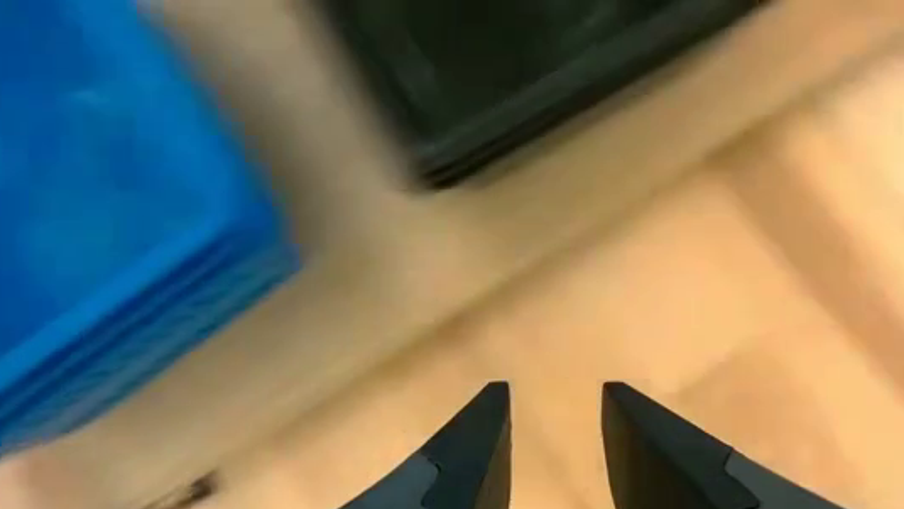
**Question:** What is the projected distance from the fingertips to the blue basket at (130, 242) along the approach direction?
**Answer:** 2.9 inches along the approach axis.

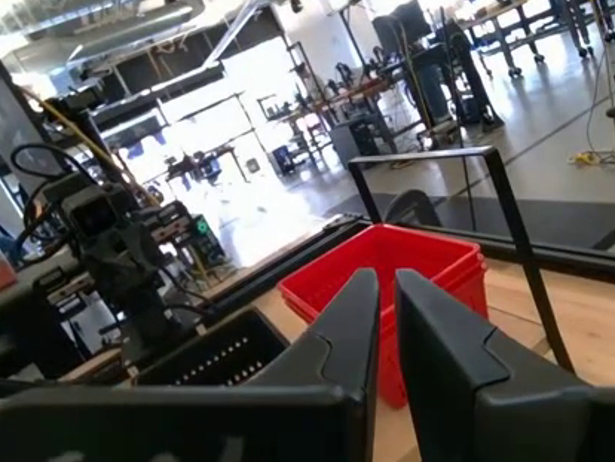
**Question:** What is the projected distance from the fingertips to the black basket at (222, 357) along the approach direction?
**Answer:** 9.2 inches along the approach axis.

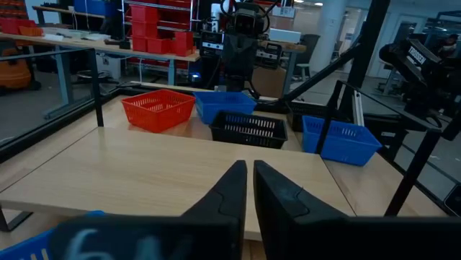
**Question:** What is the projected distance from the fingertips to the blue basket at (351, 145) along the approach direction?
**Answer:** 13.6 inches along the approach axis.

